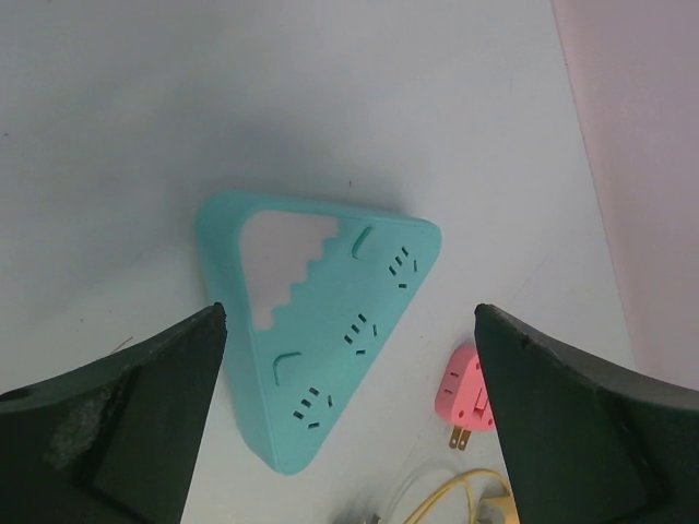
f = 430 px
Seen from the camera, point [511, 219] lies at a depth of 341 mm.
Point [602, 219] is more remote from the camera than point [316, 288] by 263 mm.
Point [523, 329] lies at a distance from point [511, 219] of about 244 mm.
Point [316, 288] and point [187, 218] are 67 mm apart.
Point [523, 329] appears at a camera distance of 117 mm.
